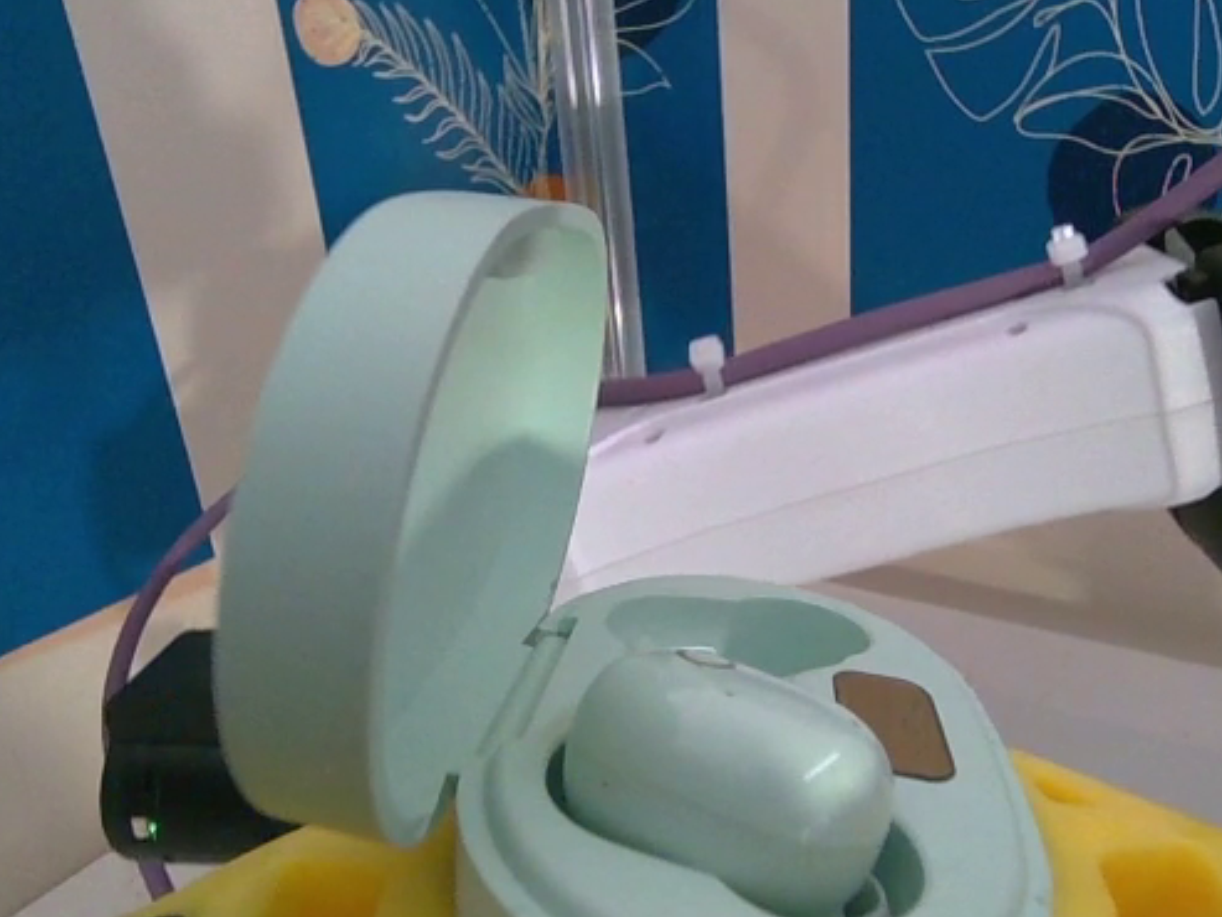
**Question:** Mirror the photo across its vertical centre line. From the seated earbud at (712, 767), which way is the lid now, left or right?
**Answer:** right

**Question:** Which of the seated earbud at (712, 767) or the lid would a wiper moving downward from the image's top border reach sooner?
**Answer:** the lid

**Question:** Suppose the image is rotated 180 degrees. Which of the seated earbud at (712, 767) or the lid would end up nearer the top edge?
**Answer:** the seated earbud

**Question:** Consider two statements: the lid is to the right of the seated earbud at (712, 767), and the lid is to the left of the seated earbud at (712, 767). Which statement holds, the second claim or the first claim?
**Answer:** the second claim

